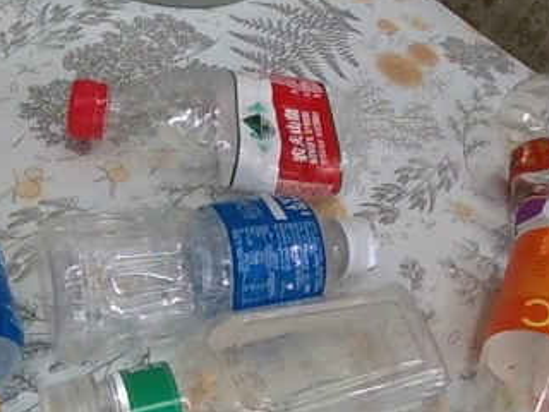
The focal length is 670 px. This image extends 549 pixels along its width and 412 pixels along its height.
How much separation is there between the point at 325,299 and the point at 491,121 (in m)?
0.291

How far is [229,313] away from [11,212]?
130mm

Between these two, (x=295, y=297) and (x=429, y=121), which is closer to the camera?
(x=295, y=297)

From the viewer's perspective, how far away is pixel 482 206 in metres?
0.457

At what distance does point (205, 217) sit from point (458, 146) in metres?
0.258

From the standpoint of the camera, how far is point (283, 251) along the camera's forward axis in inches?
11.86

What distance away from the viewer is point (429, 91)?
522 millimetres

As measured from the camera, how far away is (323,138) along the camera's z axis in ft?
1.288

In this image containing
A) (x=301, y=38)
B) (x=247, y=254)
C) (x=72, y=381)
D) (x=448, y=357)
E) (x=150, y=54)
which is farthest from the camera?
(x=301, y=38)

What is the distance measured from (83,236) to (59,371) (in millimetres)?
67

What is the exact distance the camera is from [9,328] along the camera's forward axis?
25.5 cm

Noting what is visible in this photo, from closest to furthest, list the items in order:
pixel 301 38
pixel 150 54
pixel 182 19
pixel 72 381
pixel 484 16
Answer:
1. pixel 72 381
2. pixel 150 54
3. pixel 182 19
4. pixel 301 38
5. pixel 484 16

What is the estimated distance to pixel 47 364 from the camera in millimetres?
302

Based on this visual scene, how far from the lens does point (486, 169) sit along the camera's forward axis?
485mm

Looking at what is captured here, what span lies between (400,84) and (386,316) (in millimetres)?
266

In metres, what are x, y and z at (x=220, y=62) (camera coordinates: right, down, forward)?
(-0.037, -0.100, 0.464)

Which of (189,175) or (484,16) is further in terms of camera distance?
(484,16)

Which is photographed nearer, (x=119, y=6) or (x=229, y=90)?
(x=229, y=90)

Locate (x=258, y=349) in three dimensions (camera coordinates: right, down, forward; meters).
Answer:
(-0.006, 0.057, 0.274)

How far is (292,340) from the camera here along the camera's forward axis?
0.280 meters

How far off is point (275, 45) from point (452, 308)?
232 mm

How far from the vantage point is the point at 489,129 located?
0.516m

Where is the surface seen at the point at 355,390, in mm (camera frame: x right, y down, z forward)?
(33, 74, 275)
